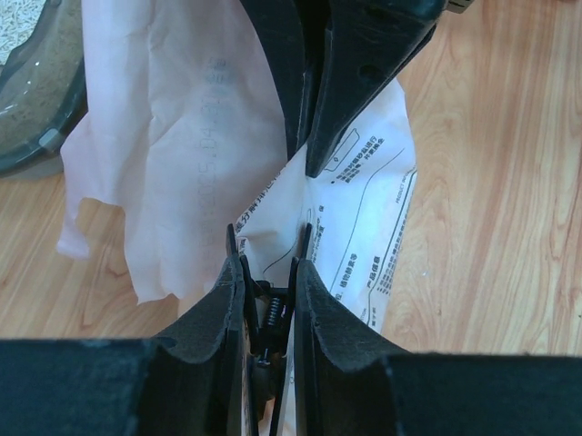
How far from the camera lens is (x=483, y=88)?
32.0cm

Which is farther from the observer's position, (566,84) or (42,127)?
(566,84)

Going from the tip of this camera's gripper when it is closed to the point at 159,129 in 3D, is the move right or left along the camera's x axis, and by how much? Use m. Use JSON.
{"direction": "left", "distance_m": 0.052}

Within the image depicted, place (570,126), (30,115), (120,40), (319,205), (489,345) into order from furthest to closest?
1. (570,126)
2. (489,345)
3. (30,115)
4. (319,205)
5. (120,40)

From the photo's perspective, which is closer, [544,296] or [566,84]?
[544,296]

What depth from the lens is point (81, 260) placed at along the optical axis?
0.277 m

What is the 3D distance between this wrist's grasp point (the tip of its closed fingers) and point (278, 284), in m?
0.018

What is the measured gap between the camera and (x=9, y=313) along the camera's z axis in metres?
0.266

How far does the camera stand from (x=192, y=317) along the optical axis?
0.089m

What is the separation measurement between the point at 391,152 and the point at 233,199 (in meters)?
0.082

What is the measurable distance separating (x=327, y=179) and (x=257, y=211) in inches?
1.83

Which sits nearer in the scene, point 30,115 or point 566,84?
point 30,115

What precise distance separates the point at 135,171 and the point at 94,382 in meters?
0.158

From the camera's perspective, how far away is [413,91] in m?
0.318

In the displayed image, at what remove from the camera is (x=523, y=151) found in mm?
307

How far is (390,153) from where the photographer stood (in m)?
0.199

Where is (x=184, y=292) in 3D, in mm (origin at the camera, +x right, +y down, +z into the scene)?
(-51, 36, 186)

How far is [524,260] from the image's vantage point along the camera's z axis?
0.938 ft

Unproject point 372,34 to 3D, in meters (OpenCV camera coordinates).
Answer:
(0.020, -0.045, 0.096)

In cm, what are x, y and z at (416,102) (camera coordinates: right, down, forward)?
(10.0, -9.2, 31.6)

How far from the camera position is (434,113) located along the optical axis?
313 millimetres

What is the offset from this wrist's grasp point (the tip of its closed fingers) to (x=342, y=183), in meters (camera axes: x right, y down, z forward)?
(0.032, -0.036, 0.047)

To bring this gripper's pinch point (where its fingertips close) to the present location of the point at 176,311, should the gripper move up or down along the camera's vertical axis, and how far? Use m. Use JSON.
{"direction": "down", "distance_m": 0.046}

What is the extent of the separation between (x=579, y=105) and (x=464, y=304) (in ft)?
0.621

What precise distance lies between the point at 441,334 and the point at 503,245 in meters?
0.080

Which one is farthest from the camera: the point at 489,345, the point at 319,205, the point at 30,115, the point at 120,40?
the point at 489,345

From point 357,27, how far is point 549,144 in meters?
0.280
